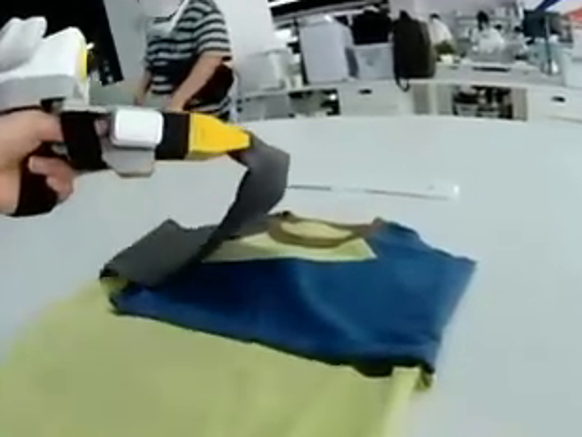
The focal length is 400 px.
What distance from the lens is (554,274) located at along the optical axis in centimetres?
30.2

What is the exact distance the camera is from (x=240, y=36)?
3035mm

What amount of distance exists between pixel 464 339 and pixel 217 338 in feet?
0.60

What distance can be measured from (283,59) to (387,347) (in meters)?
2.80

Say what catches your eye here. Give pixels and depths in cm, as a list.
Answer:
- thin white strip (392,189): 53.7 cm

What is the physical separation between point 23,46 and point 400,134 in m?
0.76

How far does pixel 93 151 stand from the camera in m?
0.23

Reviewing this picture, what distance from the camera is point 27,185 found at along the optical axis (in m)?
0.22

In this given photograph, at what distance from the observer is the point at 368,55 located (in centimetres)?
234.9

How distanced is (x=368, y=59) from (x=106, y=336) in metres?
2.42

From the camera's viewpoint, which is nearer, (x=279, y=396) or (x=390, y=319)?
(x=279, y=396)

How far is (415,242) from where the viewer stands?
14.83 inches

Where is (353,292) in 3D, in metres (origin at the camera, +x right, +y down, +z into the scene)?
(0.050, 0.058, 0.313)

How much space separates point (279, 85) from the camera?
279.8 cm

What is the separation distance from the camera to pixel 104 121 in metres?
0.23

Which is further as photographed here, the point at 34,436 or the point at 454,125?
the point at 454,125

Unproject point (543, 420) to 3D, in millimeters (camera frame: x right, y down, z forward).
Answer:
(147, 104, 171)

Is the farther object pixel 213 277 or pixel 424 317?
pixel 213 277
